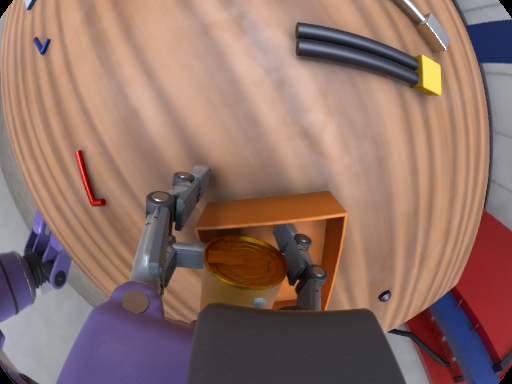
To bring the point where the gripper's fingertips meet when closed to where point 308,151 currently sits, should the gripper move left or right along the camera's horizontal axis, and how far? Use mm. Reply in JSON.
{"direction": "right", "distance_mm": 59}

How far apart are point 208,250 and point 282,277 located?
55 millimetres

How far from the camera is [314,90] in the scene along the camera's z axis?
0.444 feet

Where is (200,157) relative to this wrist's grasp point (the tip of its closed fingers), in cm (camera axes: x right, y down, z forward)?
(-3.7, -5.9, 0.9)

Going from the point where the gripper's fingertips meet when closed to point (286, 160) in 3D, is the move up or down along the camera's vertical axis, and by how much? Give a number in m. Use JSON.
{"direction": "up", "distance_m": 0.056}

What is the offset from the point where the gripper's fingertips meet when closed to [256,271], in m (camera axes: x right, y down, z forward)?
(0.013, 0.025, -0.032)

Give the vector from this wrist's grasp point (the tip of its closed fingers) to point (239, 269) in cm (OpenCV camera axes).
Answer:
(0.2, 2.3, -3.4)

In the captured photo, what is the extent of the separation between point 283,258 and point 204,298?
67 millimetres

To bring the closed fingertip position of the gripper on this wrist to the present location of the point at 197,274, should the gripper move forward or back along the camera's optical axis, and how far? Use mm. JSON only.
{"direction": "forward", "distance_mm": 70}

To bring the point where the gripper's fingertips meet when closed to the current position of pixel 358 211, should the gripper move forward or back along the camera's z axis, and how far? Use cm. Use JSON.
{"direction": "forward", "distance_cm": 3.0}

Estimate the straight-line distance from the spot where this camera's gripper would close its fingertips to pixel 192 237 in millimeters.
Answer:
77

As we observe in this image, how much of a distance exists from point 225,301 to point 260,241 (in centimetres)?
6.2

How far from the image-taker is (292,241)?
0.13 metres

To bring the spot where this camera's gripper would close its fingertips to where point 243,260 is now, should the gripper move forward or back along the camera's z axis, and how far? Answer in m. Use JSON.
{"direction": "back", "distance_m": 0.023}

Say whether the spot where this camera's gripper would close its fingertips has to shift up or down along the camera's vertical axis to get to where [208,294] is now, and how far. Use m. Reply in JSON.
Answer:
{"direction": "down", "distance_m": 0.041}

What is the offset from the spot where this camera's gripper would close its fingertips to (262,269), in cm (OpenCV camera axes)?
(1.7, 2.5, -2.9)

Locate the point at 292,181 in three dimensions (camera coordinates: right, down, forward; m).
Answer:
(0.033, -0.010, 0.168)

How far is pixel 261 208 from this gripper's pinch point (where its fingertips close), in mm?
23

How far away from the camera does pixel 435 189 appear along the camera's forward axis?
16.8 cm

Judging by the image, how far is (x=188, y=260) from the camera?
0.438ft
